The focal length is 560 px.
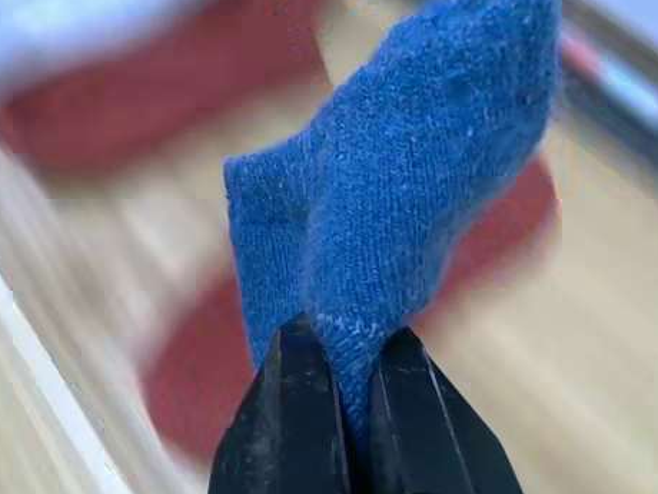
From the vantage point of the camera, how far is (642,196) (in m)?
0.24

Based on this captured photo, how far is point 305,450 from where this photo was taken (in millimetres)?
61

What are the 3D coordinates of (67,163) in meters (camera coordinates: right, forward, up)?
(-0.121, 0.253, 0.038)

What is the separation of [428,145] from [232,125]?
20.0 cm

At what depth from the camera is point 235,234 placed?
0.12 m

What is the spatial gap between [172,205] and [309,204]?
0.15 m

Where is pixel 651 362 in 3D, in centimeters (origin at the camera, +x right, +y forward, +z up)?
(11.8, 21.1, -4.3)

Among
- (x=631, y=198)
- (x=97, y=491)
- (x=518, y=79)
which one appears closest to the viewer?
(x=518, y=79)

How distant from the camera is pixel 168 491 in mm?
191

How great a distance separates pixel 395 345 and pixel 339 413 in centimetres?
1.6

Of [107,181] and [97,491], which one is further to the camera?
[107,181]

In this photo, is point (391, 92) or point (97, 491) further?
point (97, 491)

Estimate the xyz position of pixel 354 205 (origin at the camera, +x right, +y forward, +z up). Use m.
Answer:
(0.004, 0.079, 0.006)

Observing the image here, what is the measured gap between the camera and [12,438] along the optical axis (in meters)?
0.19

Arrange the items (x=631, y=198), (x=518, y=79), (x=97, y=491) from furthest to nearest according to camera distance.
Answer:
(x=631, y=198), (x=97, y=491), (x=518, y=79)

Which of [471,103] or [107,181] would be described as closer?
[471,103]

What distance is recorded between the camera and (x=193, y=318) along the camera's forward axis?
217 millimetres

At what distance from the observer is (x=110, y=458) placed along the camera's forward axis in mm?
195

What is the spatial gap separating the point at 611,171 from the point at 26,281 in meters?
0.25

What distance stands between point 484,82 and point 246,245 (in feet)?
0.20

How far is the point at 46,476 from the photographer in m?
0.18

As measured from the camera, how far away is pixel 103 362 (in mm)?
213

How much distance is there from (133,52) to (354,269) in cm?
24.4
